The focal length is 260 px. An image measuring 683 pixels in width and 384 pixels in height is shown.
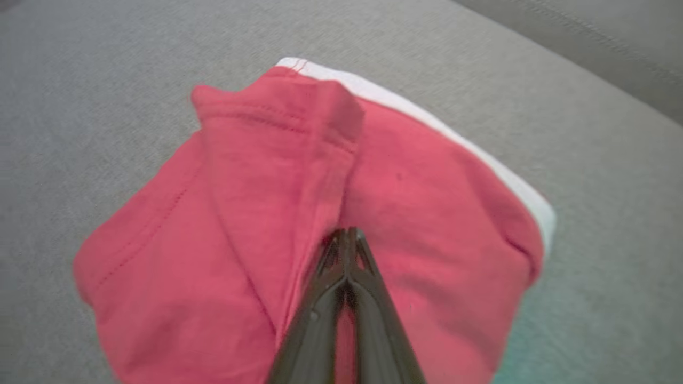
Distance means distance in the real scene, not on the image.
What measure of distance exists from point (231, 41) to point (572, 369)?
356 millimetres

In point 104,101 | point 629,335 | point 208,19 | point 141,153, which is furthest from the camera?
point 208,19

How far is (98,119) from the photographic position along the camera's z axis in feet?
0.717

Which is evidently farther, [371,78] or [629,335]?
[371,78]

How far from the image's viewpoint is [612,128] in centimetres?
19.3

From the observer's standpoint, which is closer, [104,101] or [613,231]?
[613,231]

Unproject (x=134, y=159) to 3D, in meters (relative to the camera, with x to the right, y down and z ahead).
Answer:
(-0.155, -0.041, 0.193)

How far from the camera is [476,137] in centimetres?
18.7

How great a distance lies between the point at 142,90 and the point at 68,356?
21.3 centimetres

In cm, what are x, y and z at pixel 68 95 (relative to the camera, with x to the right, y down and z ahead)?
(-26.5, -11.4, 24.0)

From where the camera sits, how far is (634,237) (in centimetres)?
14.9

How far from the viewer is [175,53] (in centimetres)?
25.3

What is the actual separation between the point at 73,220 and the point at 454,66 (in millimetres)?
321

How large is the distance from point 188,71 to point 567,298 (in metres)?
0.329

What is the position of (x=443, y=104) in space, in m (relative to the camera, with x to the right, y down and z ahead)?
(0.079, -0.085, 0.204)

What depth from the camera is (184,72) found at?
0.237m

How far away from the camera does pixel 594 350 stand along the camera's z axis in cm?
12.1

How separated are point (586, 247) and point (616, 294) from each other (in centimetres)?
2.7

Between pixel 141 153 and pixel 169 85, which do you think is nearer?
pixel 141 153

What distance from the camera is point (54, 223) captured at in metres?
0.180

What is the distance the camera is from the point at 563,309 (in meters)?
0.130

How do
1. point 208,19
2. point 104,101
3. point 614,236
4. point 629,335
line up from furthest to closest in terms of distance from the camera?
1. point 208,19
2. point 104,101
3. point 614,236
4. point 629,335

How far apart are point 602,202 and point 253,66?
28.4 cm
